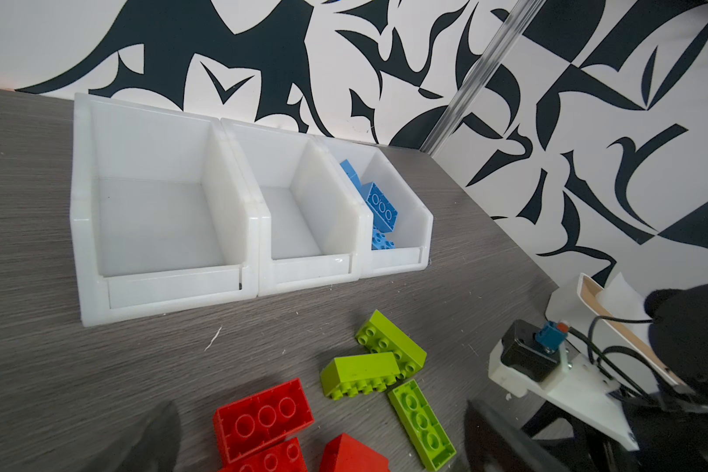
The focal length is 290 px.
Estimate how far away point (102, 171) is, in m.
0.294
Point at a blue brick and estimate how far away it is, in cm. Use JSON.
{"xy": [385, 214], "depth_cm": 39.9}
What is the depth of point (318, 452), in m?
0.225
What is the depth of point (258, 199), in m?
0.255
